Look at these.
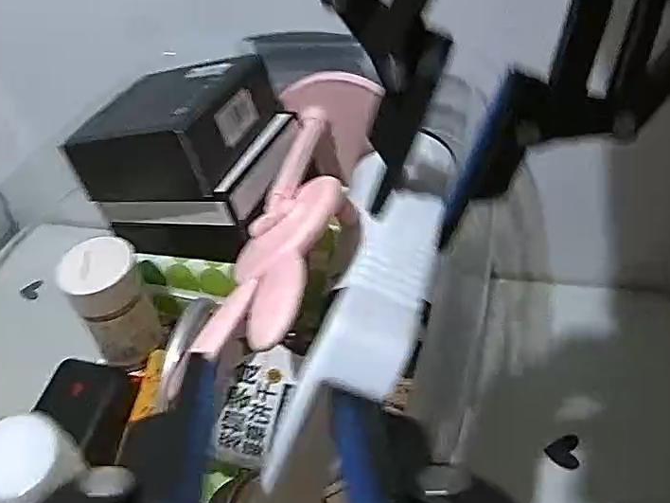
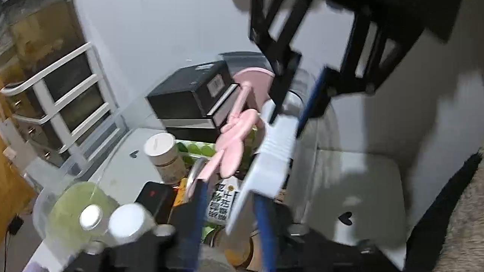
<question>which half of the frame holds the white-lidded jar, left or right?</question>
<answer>left</answer>
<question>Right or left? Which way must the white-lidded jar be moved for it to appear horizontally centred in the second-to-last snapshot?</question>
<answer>right</answer>
